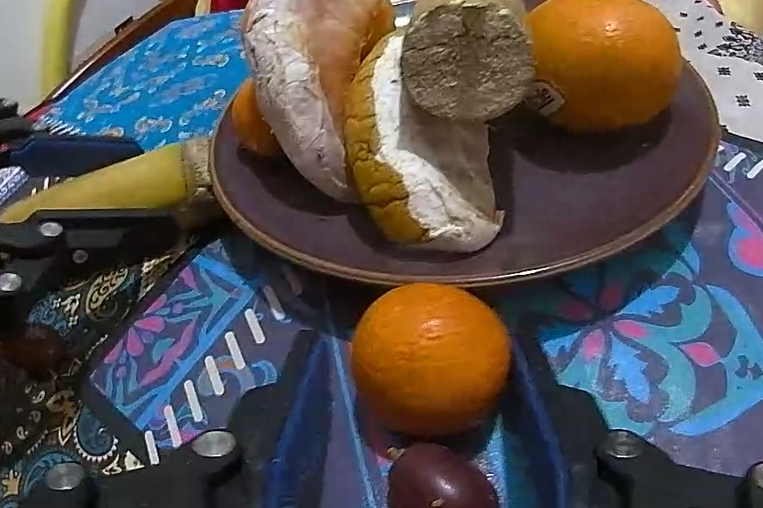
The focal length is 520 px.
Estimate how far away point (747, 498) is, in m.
0.06
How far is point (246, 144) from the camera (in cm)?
18.0
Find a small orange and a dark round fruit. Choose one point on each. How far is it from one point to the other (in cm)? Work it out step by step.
Small orange: pixel (429, 348), depth ≈ 10.2 cm
Dark round fruit: pixel (443, 502), depth ≈ 9.5 cm
Offset across the image ≈ 3.2 cm
Depth offset = 10.2 − 9.5 = 0.7 cm
Distance = √(offset across the image² + depth offset²) = √(3.2² + 0.7²) = 3.3 cm
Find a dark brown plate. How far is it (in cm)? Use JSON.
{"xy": [577, 201], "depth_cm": 15.7}
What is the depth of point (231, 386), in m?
0.14
